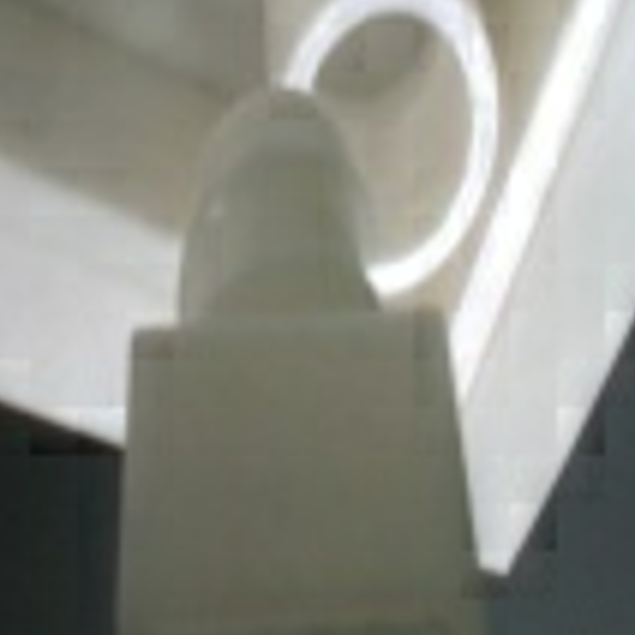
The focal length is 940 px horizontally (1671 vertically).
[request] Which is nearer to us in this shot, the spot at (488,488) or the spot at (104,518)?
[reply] The spot at (488,488)
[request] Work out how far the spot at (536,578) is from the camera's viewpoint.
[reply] 21.9 centimeters
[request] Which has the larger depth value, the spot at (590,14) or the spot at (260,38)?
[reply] The spot at (260,38)
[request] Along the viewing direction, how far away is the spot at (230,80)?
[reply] 15.7 centimeters
